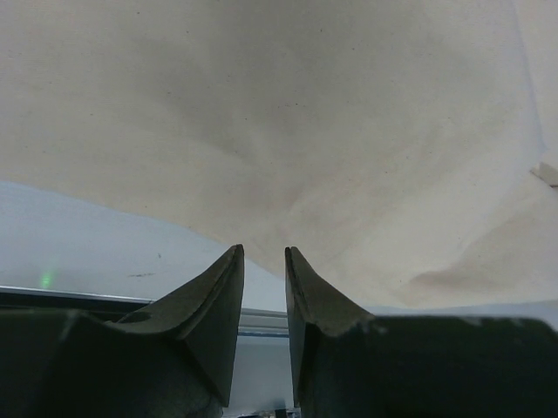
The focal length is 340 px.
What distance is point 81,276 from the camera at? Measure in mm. About 238 mm
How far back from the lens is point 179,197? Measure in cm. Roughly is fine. About 19 cm
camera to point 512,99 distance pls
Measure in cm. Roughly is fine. About 17 cm
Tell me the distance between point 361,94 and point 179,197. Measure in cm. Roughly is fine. About 11 cm
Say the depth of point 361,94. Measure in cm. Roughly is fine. About 16 cm
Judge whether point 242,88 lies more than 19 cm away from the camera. No
